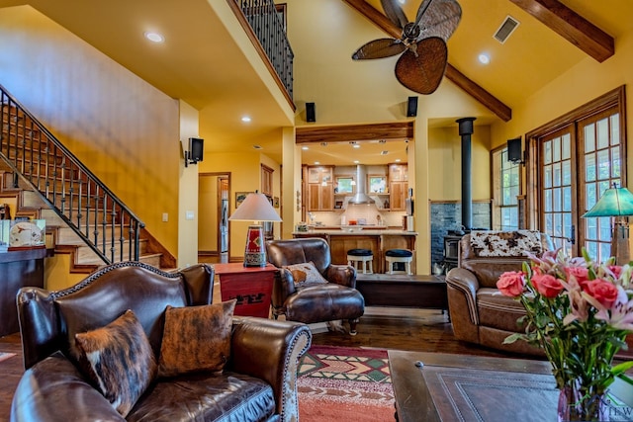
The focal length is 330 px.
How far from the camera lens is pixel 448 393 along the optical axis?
1335 mm

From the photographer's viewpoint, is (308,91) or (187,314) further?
(308,91)

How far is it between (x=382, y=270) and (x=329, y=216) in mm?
4572

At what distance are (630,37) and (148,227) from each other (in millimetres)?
5788

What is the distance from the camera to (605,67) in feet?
10.8

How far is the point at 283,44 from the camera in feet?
17.8

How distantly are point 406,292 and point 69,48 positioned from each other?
6157 millimetres

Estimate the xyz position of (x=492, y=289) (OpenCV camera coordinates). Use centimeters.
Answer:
(171, 76, 317)

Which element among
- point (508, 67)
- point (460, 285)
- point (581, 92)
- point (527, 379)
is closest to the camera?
point (527, 379)

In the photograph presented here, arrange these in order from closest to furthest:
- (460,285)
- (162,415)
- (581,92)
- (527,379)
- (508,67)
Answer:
(162,415) → (527,379) → (460,285) → (581,92) → (508,67)

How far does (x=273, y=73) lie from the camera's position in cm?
443

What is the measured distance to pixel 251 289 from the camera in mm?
2885

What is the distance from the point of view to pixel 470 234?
11.9 feet

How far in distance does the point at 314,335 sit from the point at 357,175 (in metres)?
6.96

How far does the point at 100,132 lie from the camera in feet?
16.0

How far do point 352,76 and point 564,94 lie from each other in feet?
10.5

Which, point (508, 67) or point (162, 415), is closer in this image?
point (162, 415)

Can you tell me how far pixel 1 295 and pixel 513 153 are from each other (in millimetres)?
6643

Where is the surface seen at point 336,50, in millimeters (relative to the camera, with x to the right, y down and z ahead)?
(361, -2854, 5801)

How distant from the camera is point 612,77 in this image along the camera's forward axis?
3188 mm

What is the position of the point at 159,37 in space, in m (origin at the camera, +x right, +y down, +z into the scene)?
(-1.47, -1.63, 3.05)

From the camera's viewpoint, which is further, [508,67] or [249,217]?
[508,67]

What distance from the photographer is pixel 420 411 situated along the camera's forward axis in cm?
121
